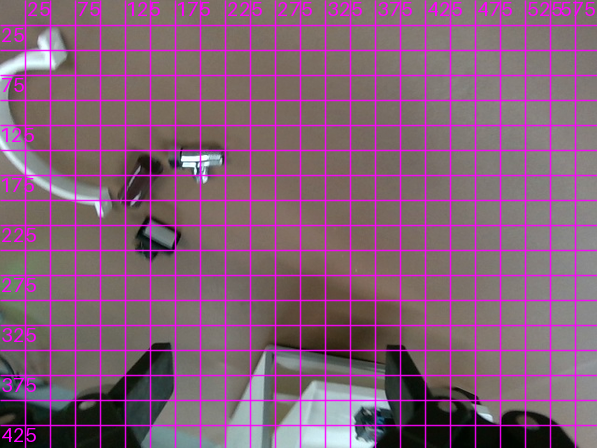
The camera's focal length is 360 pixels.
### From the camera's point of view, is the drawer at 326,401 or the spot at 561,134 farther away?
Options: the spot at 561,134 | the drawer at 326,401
the drawer at 326,401

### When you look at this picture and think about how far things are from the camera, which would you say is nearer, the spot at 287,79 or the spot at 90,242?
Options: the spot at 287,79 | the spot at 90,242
the spot at 287,79

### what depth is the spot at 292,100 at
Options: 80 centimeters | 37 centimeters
37 centimeters

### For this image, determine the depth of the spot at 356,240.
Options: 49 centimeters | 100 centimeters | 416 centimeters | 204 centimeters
49 centimeters

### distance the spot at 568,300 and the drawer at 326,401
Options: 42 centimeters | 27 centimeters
42 centimeters

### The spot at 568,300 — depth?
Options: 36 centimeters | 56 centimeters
56 centimeters

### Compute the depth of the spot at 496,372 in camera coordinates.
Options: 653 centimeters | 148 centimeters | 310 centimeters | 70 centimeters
70 centimeters

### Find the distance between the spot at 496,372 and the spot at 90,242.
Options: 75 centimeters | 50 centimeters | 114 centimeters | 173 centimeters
75 centimeters

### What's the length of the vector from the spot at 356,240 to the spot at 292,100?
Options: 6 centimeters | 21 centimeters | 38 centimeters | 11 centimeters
21 centimeters

